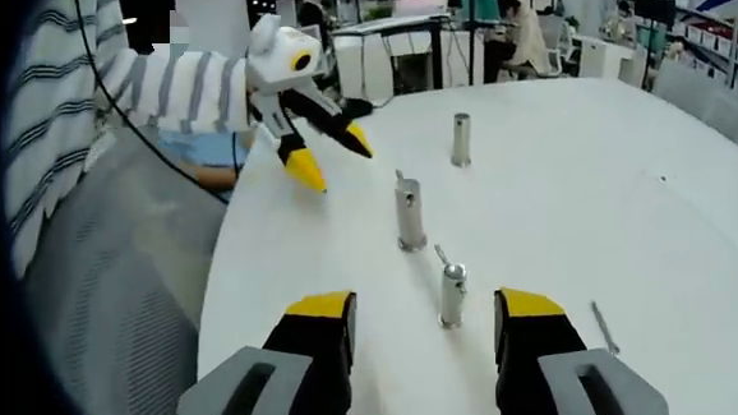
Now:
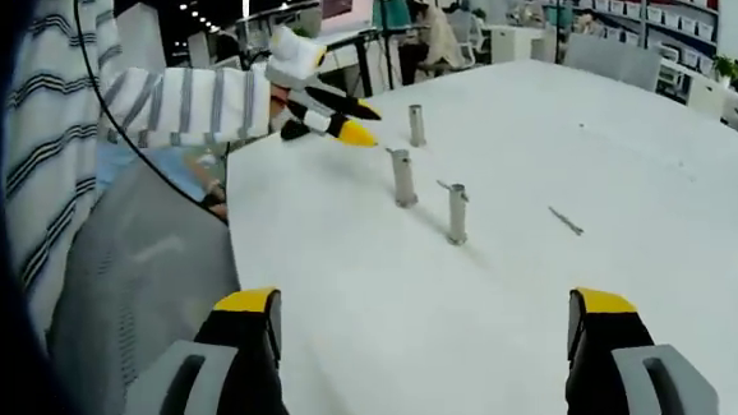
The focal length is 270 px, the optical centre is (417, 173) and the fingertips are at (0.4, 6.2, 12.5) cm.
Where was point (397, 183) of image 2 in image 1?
[400, 221]
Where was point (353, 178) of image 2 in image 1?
[366, 193]
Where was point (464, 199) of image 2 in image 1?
[460, 289]
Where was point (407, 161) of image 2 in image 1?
[413, 199]
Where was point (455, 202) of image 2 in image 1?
[448, 286]
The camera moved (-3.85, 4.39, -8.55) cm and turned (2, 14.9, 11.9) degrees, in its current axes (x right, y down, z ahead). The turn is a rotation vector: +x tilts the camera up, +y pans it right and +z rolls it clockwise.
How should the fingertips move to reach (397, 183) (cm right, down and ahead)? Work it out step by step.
In image 1: (400, 221)
Lens distortion: small
Corrected for the turn = (400, 221) rotated by (-2, -14.9, -11.9) degrees = (339, 243)
Parallax in y = 243 - 183 = 60 px
Pixels from centre = 243 - 173 = 70 px
Depth = (focal length * move down - pixels from centre * move ahead) / parallax = (270 * 4.39 - 70 * (-8.55)) / 60 = (1185.3 - (-598.5)) / 60 = 1783.8 / 60 = 29.7 cm
Right of the camera = (x - centre x) * depth / focal length = (397 - 417) * 29.7 / 270 = -2.2 cm
Down from the camera = (y - centre y) * depth / focal length = (183 - 173) * 29.7 / 270 = 1.1 cm
From the fingertips = (right, down, depth) - fingertips = (-2.2, 1.1, 29.7) - (0.4, 6.2, 12.5) = (-2.6, -5.1, 17.2) cm
Would closing now pinch that exact spot? no
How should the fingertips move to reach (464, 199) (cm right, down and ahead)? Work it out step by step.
In image 1: (460, 289)
Lens distortion: small
Corrected for the turn = (460, 289) rotated by (-2, -14.9, -11.9) degrees = (414, 294)
Parallax in y = 294 - 199 = 95 px
Pixels from centre = 294 - 173 = 121 px
Depth = (focal length * move down - pixels from centre * move ahead) / parallax = (270 * 4.39 - 121 * (-8.55)) / 95 = (1185.3 - (-1034.55)) / 95 = 2219.85 / 95 = 23.4 cm
Right of the camera = (x - centre x) * depth / focal length = (464 - 417) * 23.4 / 270 = 4.1 cm
Down from the camera = (y - centre y) * depth / focal length = (199 - 173) * 23.4 / 270 = 2.3 cm
From the fingertips = (right, down, depth) - fingertips = (4.1, 2.3, 23.4) - (0.4, 6.2, 12.5) = (3.7, -3.9, 10.9) cm
Would closing now pinch that exact spot? no
